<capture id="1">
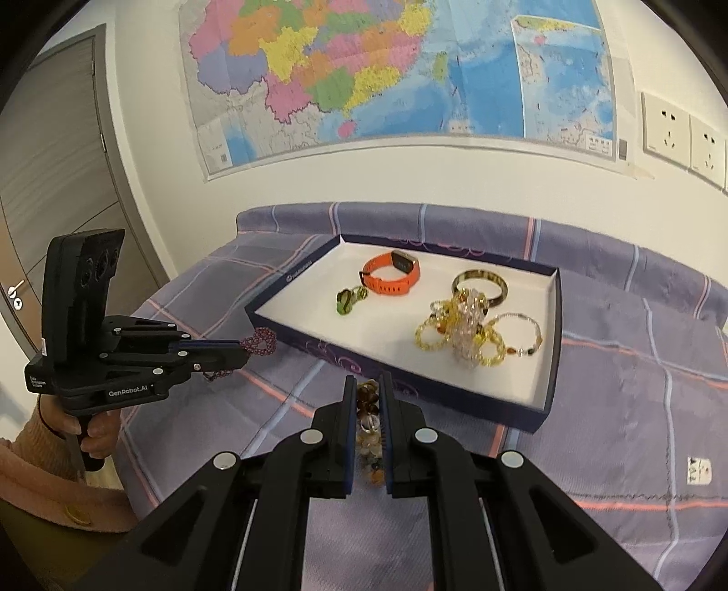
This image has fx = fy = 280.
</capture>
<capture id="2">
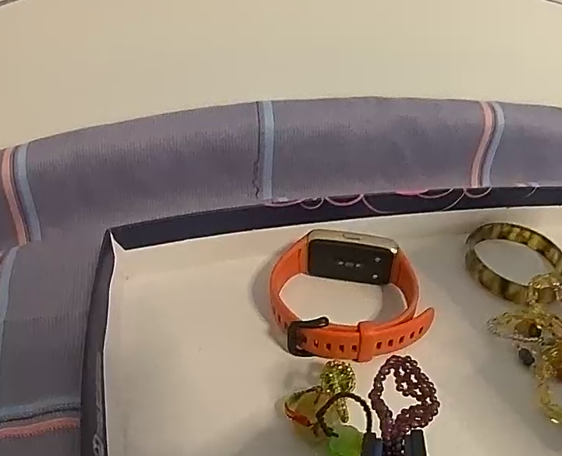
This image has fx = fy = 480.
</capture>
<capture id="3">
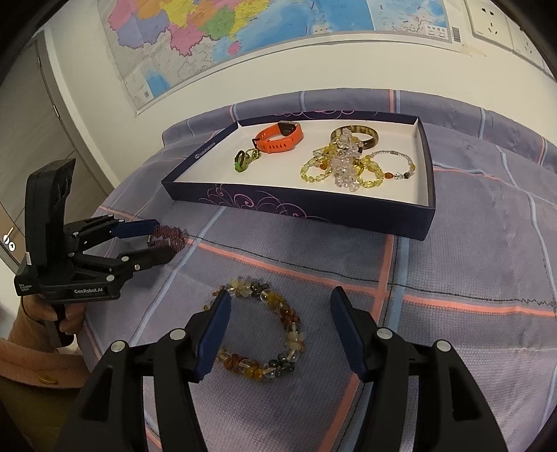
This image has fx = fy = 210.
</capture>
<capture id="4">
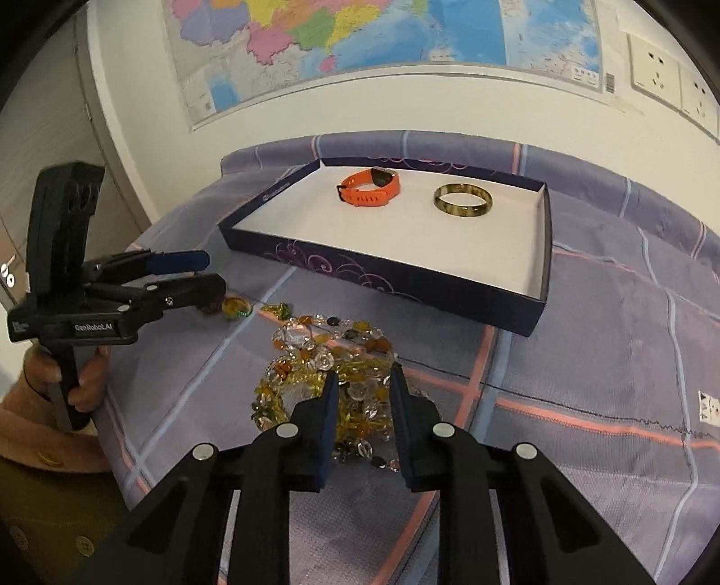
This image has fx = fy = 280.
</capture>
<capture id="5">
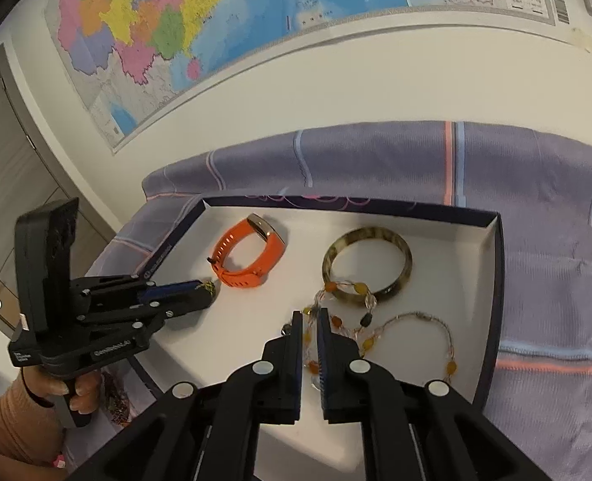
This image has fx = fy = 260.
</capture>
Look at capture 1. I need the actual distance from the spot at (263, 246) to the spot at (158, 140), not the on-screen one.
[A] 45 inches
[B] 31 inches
B

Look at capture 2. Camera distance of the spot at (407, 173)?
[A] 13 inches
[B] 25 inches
A

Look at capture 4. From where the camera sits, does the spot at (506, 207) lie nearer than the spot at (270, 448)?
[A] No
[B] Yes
A

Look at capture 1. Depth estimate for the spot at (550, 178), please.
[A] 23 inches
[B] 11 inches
B

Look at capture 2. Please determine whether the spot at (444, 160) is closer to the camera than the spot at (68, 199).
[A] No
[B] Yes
A

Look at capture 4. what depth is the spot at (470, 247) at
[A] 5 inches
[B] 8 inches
B

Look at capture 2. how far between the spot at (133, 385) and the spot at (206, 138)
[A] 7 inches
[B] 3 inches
A

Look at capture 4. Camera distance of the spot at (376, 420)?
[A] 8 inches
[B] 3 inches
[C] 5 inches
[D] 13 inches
C

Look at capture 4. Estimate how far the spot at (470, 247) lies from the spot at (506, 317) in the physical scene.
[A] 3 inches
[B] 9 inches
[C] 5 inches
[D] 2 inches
A

